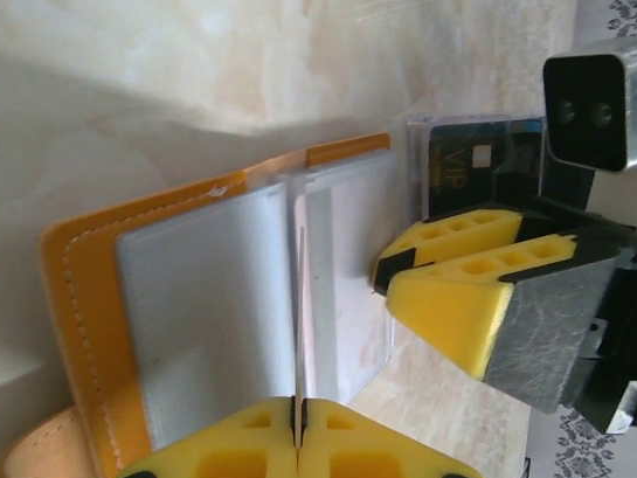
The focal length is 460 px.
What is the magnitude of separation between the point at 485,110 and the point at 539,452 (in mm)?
600

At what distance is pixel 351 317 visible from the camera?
6.93 inches

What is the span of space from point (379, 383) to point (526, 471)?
2.075ft

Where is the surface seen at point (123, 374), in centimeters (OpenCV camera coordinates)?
(-4.4, 3.1, 10.1)

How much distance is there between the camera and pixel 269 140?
6.11 inches

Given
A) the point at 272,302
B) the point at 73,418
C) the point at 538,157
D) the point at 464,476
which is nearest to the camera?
the point at 464,476

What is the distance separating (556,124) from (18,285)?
0.20m

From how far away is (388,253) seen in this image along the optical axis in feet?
0.60

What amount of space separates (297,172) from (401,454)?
0.10m

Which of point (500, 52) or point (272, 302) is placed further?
point (500, 52)

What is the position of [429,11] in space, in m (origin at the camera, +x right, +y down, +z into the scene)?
(0.059, -0.121, 0.251)

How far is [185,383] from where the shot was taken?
4.53 inches

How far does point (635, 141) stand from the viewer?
161 millimetres

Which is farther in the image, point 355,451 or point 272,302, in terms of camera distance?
point 272,302

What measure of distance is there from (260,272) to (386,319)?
0.281 feet

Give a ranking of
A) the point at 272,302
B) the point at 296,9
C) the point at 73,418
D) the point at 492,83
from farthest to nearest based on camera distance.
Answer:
the point at 492,83
the point at 296,9
the point at 272,302
the point at 73,418

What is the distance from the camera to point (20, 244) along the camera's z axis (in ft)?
0.30

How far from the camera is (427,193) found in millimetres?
251

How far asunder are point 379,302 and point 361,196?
4.7cm

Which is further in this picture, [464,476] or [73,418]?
[73,418]

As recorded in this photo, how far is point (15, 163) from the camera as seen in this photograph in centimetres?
9.1

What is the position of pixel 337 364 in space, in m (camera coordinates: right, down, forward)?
(0.007, 0.047, 0.171)

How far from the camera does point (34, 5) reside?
9.2cm
